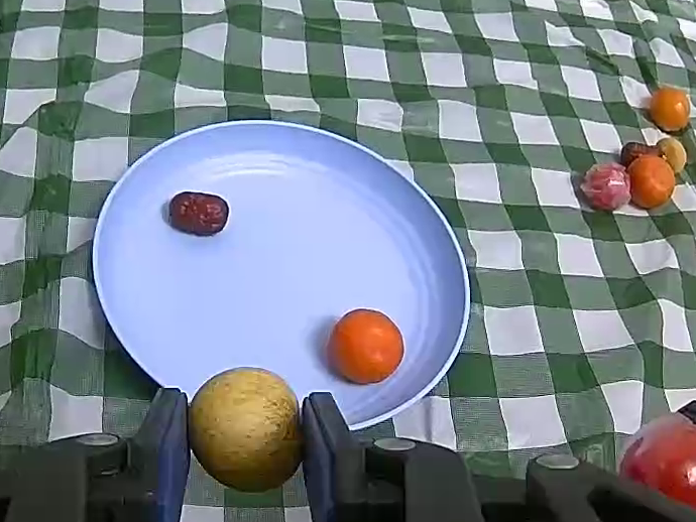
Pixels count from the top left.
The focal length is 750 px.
If you removed whichever of the yellow round fruit located at column 246, row 410 or the orange fruit located at column 363, row 347 is further left in the image, which would remain? -> The orange fruit
Someone faces the lens and wants the yellow round fruit located at column 246, row 410. Starting from the orange fruit located at column 363, row 347, which way should they reach, their right or left? -> Right
